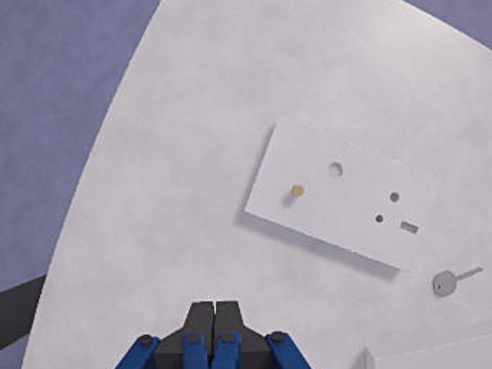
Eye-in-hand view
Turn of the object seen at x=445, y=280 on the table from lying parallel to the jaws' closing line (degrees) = 14
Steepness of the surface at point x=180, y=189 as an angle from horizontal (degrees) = 0
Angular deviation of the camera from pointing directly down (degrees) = 3
